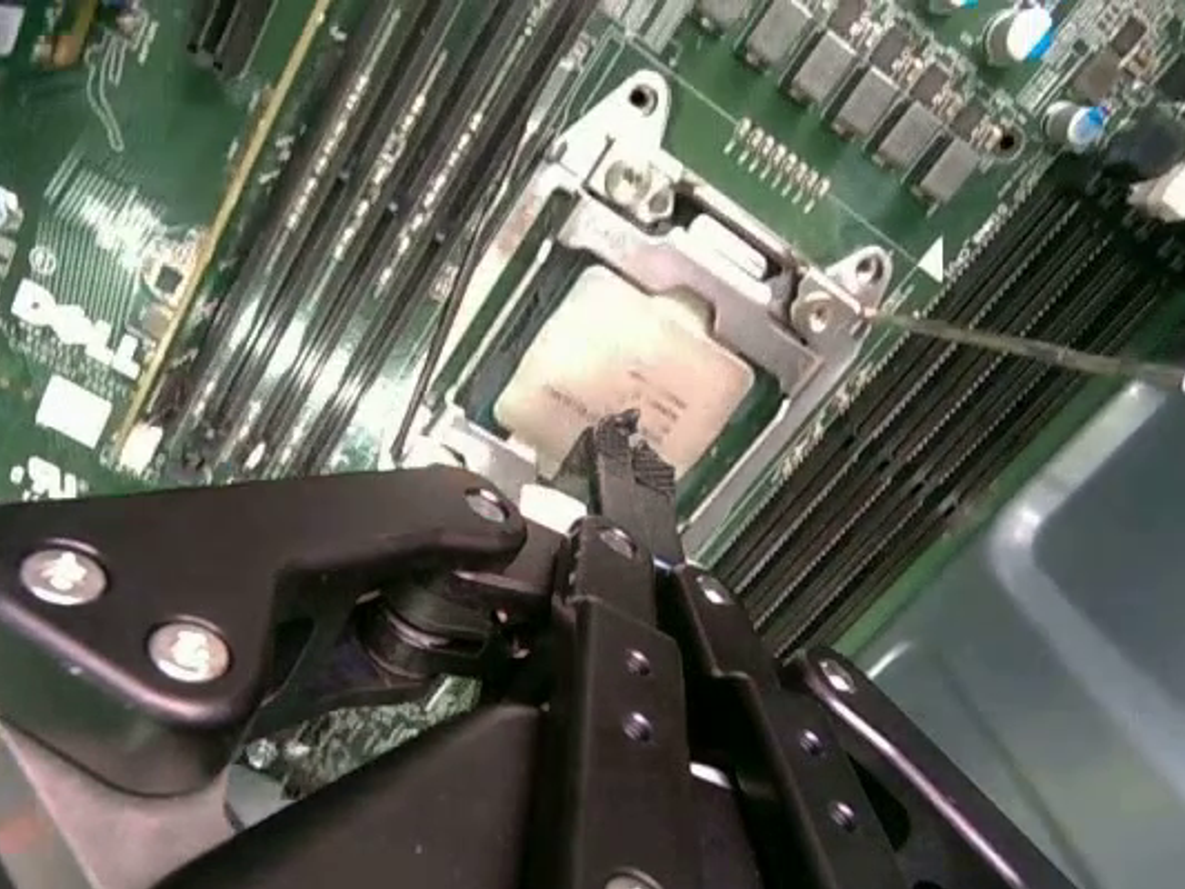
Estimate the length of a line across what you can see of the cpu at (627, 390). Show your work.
Physical span ≈ 4.2 cm
Edges: (544, 328), (706, 449)
Span in the image = sqrt((706 - 544)^2 + (449 - 328)^2) = 202 px
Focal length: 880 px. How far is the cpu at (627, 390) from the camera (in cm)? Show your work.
Distance from the camera = focal length * physical span / span in the image = 880 * 4.2 / 202 = 18.3 cm
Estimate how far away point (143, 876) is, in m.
0.063
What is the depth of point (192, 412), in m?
0.179
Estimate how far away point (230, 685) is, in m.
0.071
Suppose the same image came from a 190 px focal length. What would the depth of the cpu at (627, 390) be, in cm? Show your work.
Distance from the camera = focal length * physical span / span in the image = 190 * 4.2 / 202 = 4.0 cm
